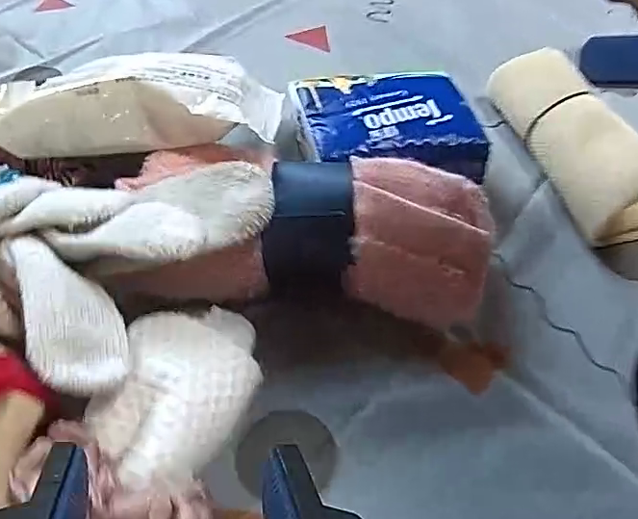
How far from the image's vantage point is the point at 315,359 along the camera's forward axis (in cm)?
19.1

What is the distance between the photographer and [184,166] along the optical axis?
0.193 m

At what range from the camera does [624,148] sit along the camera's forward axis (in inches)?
8.73

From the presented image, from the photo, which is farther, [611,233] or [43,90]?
[611,233]

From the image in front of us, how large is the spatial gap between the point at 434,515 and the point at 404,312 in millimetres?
65

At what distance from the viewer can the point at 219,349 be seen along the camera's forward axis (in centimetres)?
16.1

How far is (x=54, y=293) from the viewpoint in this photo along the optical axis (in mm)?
145

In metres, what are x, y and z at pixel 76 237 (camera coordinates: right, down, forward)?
(-0.070, -0.007, 0.161)

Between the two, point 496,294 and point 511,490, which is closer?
point 511,490

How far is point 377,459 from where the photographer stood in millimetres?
172

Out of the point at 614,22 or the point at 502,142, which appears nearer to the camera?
the point at 502,142

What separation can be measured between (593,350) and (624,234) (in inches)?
2.41

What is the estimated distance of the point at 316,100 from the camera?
0.233 m

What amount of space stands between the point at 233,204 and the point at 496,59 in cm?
20.7

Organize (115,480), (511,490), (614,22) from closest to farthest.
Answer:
(115,480), (511,490), (614,22)

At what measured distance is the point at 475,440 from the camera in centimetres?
17.7

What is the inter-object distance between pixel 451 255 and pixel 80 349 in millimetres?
113

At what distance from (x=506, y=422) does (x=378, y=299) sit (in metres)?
0.059

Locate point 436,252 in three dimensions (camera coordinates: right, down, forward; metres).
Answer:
(0.037, -0.002, 0.181)

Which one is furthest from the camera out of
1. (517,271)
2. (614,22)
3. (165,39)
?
(614,22)

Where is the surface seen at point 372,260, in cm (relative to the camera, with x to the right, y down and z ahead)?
(1.7, 0.0, 18.4)

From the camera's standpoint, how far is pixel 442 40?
31.6 centimetres

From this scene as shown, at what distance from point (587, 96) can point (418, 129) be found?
9.5 centimetres
